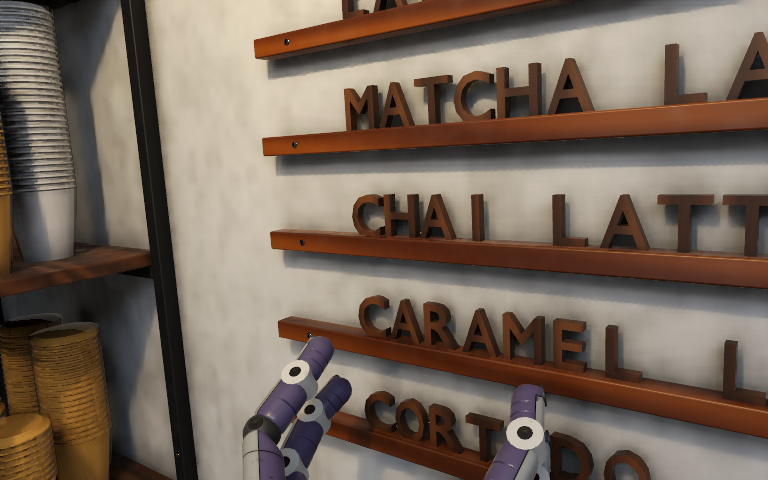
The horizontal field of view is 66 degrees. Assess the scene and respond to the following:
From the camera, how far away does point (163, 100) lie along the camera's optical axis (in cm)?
76.4

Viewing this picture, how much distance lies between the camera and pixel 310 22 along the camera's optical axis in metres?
0.598

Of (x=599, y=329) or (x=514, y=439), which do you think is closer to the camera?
(x=514, y=439)

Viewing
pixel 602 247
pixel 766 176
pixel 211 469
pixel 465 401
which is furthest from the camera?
pixel 211 469

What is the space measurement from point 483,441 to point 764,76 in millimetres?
360

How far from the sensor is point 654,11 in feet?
1.353

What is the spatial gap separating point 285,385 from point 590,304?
0.258 meters

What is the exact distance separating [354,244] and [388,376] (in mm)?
145

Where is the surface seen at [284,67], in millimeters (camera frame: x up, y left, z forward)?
(184, 106, 629)

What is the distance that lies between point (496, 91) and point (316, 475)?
19.18 inches

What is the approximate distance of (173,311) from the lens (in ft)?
2.648

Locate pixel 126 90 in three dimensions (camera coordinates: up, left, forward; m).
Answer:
(0.205, 0.354, 0.811)

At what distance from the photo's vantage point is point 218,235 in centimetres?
74.1

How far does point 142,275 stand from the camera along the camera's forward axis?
2.676 ft

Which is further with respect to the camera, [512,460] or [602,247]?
[602,247]

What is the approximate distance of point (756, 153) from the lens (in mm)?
390

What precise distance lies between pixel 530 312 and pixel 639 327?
8.8 cm

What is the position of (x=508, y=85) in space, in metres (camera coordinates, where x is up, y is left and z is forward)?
(0.124, -0.100, 0.474)

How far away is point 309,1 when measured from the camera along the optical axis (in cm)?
59.5

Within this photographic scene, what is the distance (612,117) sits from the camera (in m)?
0.417

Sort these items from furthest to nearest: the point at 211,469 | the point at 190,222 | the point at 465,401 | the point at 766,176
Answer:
the point at 211,469 > the point at 190,222 > the point at 465,401 > the point at 766,176

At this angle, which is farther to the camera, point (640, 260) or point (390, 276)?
point (390, 276)

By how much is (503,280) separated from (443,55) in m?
0.203
